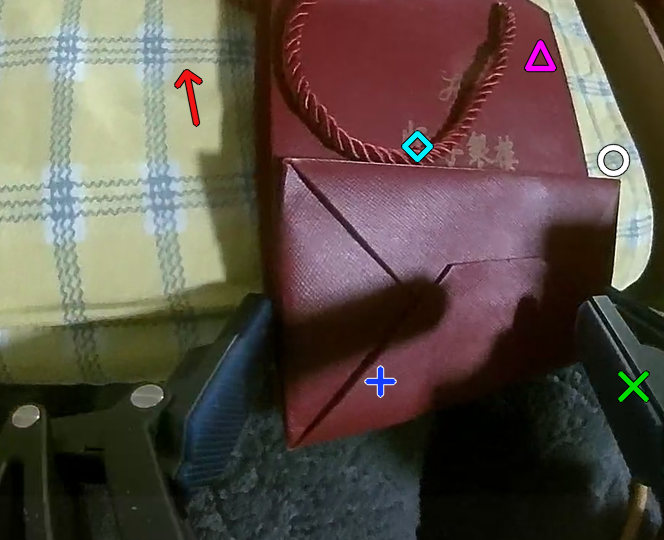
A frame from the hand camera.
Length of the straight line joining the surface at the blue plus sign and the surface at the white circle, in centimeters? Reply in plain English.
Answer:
Straight-line distance, the surface at the blue plus sign to the surface at the white circle: 20.4 centimetres.
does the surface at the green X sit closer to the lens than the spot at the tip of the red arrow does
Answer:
Yes.
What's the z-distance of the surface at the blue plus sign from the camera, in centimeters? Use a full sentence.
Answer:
Along the camera's viewing axis, the surface at the blue plus sign is 13.2 centimetres out.
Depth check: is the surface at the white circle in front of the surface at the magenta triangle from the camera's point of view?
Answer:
No.
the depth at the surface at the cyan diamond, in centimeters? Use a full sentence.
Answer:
By my estimate, the surface at the cyan diamond is 14.8 centimetres from the camera.
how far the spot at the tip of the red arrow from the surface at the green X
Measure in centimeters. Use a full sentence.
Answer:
Measured point to point, the spot at the tip of the red arrow and the surface at the green X are 15.2 centimetres apart.
